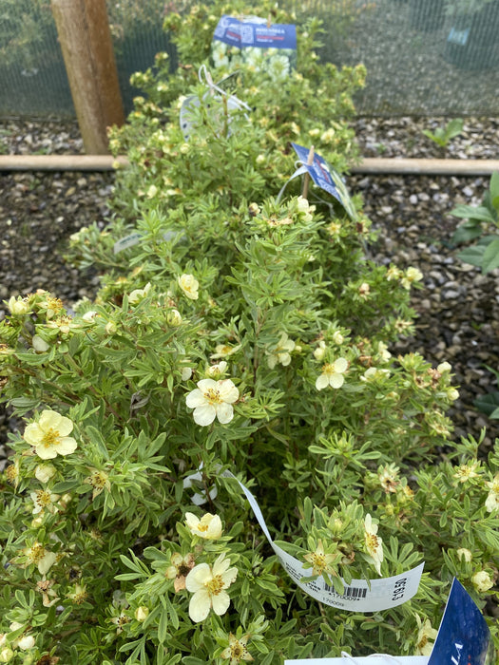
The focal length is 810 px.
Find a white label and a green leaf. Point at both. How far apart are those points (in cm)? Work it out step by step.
White label: at (351, 591), depth ≈ 48.5 cm
Green leaf: at (473, 213), depth ≈ 87.0 cm
Gap across the image ≈ 33.5 cm
Depth gap = 87.0 − 48.5 = 38.5 cm
Straight-line distance = √(gap across the image² + depth gap²) = √(33.5² + 38.5²) = 51.0 cm
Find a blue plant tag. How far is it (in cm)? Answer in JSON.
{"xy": [256, 33], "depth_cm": 96.0}
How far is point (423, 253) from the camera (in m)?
1.020
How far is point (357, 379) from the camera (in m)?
0.594
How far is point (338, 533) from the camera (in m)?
0.480
